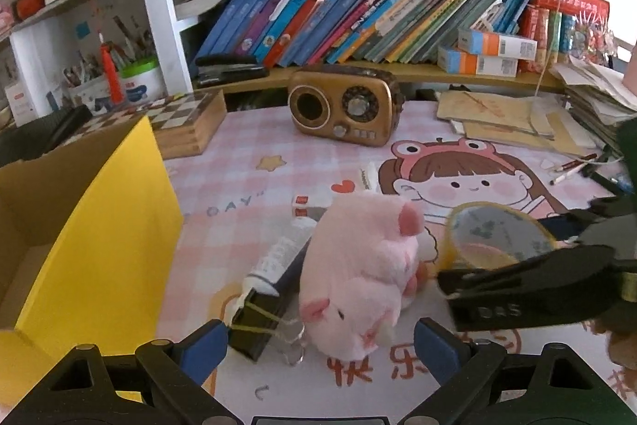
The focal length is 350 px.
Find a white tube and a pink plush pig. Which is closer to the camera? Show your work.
White tube: at (282, 254), depth ~ 24.1 cm
Pink plush pig: at (363, 273), depth ~ 19.1 cm
Depths: 19.1 < 24.1
Closer: pink plush pig
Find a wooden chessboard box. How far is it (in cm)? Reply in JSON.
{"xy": [183, 125], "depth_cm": 40.1}
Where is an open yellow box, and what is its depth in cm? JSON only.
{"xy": [90, 217], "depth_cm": 16.8}
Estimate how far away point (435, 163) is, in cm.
37.3
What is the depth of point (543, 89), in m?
0.495
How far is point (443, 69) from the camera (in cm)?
52.5
